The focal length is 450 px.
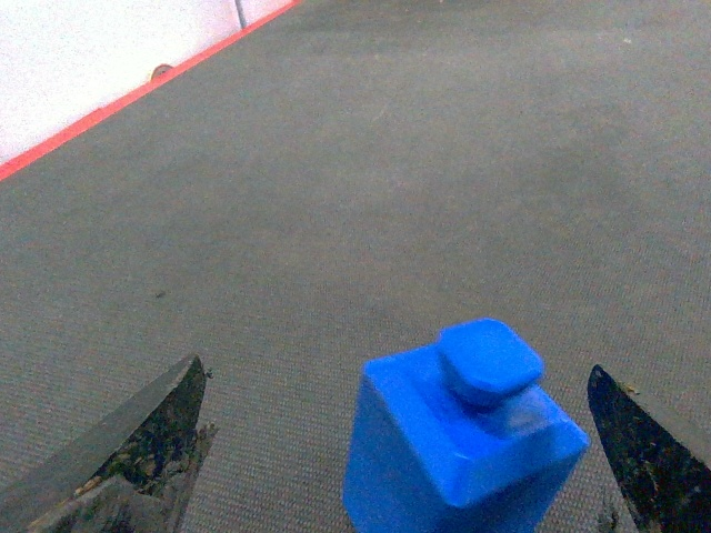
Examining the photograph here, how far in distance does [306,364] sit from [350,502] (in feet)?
0.280

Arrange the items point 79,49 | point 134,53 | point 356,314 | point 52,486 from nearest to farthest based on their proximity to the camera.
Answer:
point 52,486
point 356,314
point 79,49
point 134,53

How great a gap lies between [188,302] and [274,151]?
20.9 cm

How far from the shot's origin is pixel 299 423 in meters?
0.202

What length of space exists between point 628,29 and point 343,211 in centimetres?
59.6

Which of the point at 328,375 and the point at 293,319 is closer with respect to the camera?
the point at 328,375

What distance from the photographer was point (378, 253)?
0.291 metres

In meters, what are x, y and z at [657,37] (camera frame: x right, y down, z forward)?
(0.406, -0.331, 0.596)

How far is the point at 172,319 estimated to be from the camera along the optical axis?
0.864 feet

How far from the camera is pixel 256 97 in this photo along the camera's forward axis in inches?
21.95

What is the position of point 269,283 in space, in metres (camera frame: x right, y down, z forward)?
(-0.057, 0.003, 0.279)

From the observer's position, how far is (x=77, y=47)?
56.9 cm

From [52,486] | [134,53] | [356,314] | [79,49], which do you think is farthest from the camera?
[134,53]

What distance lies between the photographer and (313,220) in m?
0.328

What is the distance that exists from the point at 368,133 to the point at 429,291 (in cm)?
23.8

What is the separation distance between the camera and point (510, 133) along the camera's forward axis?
0.408 metres

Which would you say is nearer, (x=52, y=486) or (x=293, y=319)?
(x=52, y=486)

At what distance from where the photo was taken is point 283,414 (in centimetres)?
20.7

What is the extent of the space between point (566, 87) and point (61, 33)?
0.607 m

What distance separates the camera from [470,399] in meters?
0.095

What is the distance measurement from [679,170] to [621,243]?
117mm

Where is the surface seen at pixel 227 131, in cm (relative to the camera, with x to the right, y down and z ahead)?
(-14.4, -16.0, 48.1)

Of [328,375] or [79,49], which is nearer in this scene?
[328,375]
